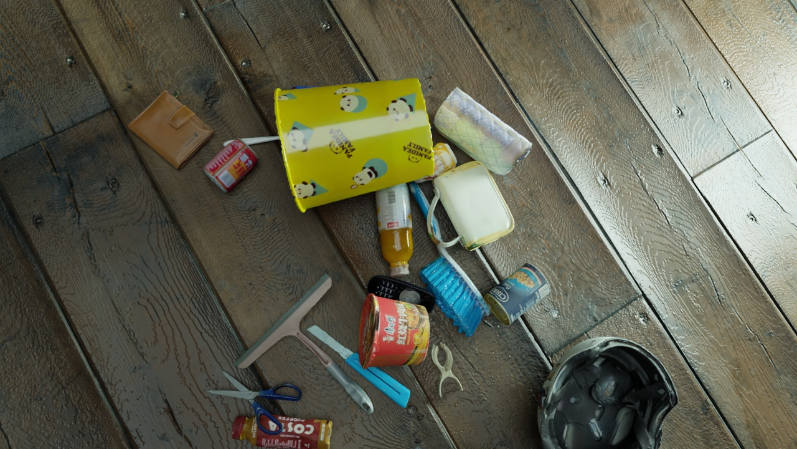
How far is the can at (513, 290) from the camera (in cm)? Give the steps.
Opposite edges: (492, 313), (543, 274)
True size across the view ≈ 12.6 cm
Size in the image = √((543 - 492)² + (313 - 274)²) = 64 px
Focal length ≈ 570 px
Distance from the camera = focal length · true size / size in the image = 570 · 12.6 / 64 = 112.2 cm
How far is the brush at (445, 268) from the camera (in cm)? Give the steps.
Opposite edges: (408, 183), (484, 316)
True size across the view ≈ 30.3 cm
Size in the image = √((484 - 408)² + (316 - 183)²) = 153 px
Distance from the camera = focal length · true size / size in the image = 570 · 30.3 / 153 = 112.9 cm
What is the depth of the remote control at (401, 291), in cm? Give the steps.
Opposite edges: (368, 281), (435, 302)
True size across the view ≈ 13.7 cm
Size in the image = √((435 - 368)² + (302 - 281)²) = 70 px
Distance from the camera = focal length · true size / size in the image = 570 · 13.7 / 70 = 111.6 cm
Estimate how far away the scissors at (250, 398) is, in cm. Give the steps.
Opposite edges: (212, 389), (275, 435)
True size across the view ≈ 14.1 cm
Size in the image = √((275 - 212)² + (435 - 389)²) = 78 px
Distance from the camera = focal length · true size / size in the image = 570 · 14.1 / 78 = 103.0 cm
